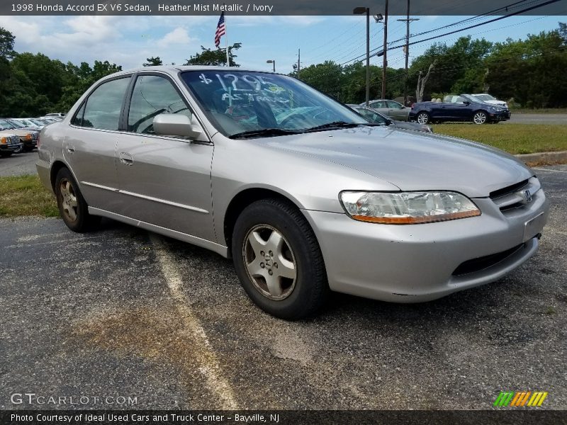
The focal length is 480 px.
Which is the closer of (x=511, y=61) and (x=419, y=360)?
(x=419, y=360)

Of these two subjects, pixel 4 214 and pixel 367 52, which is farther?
pixel 367 52

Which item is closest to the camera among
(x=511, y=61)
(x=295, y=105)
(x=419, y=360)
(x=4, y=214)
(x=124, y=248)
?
(x=419, y=360)

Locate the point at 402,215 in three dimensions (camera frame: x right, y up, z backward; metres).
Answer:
(0.55, -0.01, -2.22)

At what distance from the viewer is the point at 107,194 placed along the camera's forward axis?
3902mm

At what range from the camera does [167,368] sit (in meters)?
2.23

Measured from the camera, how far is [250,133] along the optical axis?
3018 millimetres

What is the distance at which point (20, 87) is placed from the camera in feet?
198

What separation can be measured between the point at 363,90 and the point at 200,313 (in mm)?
75686

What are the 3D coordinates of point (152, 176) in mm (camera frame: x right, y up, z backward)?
(-914, 255, -3348)

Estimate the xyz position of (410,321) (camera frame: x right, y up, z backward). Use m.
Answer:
(0.70, -0.60, -2.65)

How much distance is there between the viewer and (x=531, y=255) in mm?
2771

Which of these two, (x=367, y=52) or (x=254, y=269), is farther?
(x=367, y=52)

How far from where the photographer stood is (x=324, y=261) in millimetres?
2402

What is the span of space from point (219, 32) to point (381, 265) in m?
17.9

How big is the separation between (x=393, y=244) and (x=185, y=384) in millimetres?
1115

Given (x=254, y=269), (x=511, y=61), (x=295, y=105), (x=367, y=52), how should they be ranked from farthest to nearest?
(x=511, y=61)
(x=367, y=52)
(x=295, y=105)
(x=254, y=269)

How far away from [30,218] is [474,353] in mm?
5028

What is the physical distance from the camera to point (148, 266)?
12.0 ft

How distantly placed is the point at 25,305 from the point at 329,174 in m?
2.08

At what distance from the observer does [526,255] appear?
2709mm

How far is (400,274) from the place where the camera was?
222 cm

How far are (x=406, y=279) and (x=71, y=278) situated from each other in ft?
7.93
